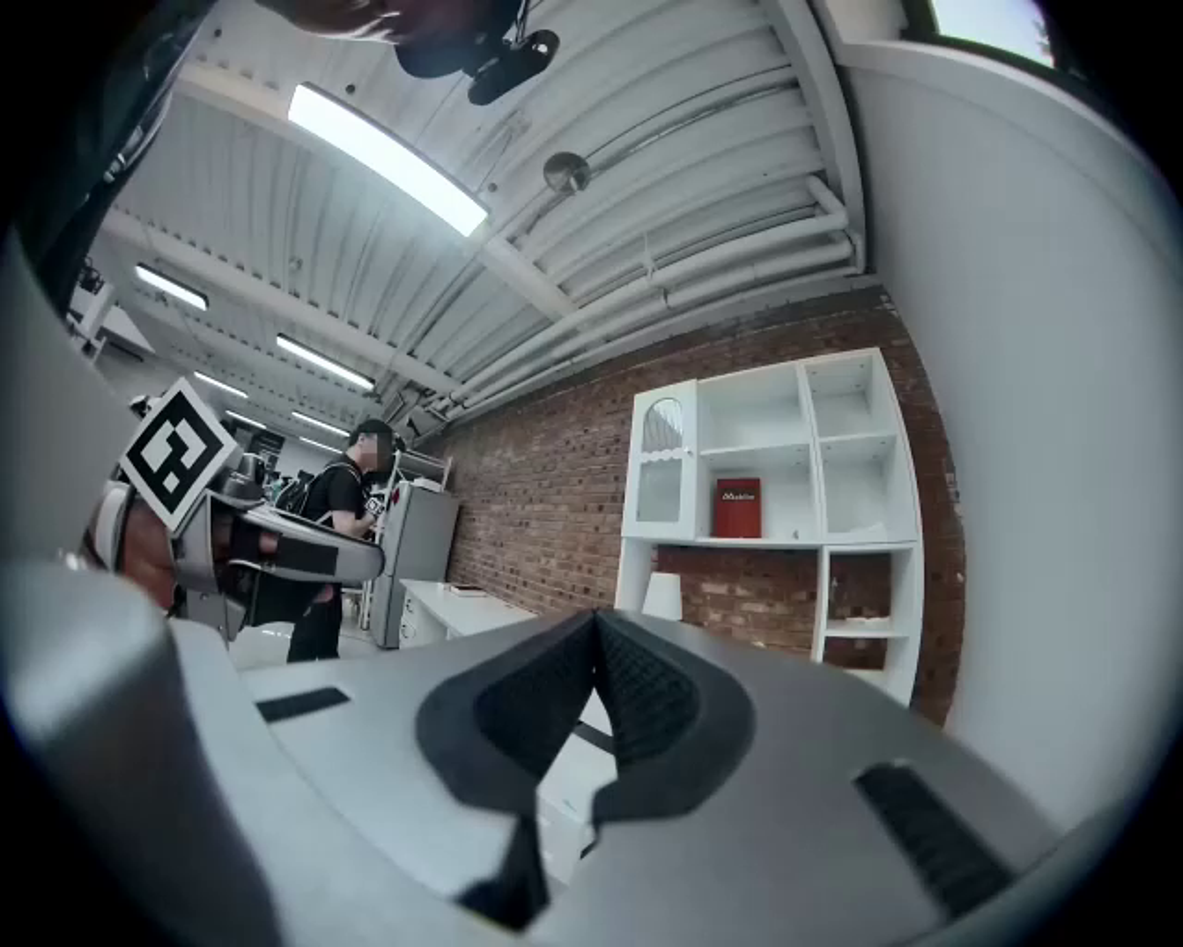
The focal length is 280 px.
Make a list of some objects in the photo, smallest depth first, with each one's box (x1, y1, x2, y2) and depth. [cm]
1. white shelf unit: [616, 350, 922, 703], 74.3 cm
2. white lamp: [641, 572, 682, 621], 99.5 cm
3. red book: [713, 479, 762, 538], 100.8 cm
4. gray refrigerator: [370, 483, 458, 647], 228.4 cm

